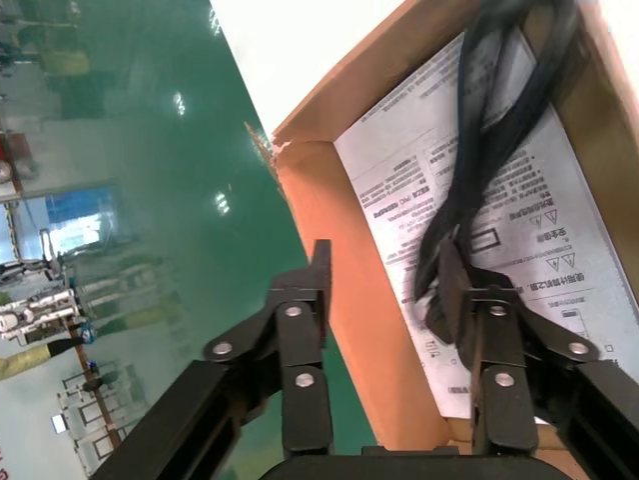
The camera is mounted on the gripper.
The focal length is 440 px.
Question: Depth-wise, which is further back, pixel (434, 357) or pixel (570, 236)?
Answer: pixel (434, 357)

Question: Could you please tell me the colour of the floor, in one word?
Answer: Green

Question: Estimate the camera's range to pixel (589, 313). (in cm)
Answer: 19.6

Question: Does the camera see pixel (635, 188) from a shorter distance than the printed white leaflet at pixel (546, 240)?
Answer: Yes.

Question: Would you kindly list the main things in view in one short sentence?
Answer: I can see a black gripper, a cardboard box, a printed white sheet, a black cable-like bundle, a shiny floor and some equipment in the background.

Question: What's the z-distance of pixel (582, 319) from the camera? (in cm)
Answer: 20.0

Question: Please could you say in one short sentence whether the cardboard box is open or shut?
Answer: The cardboard box is open.

